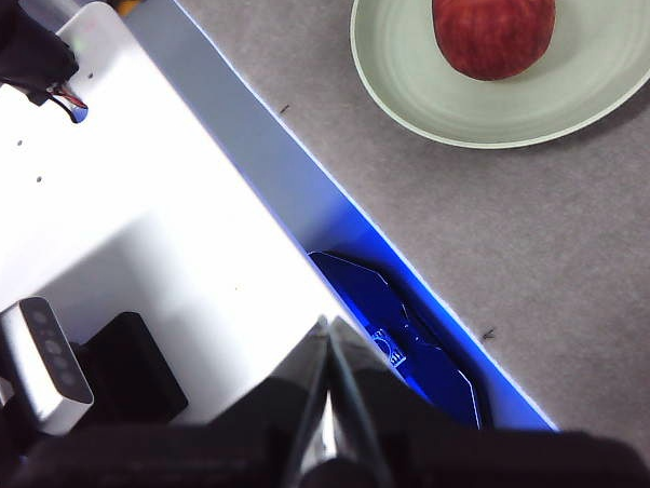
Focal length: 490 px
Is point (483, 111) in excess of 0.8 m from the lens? No.
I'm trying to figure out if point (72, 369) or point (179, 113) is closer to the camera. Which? point (72, 369)
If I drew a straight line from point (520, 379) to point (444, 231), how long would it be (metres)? 0.098
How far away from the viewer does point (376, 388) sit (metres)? 0.093
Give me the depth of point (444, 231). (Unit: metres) 0.310
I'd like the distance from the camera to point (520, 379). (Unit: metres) 0.278
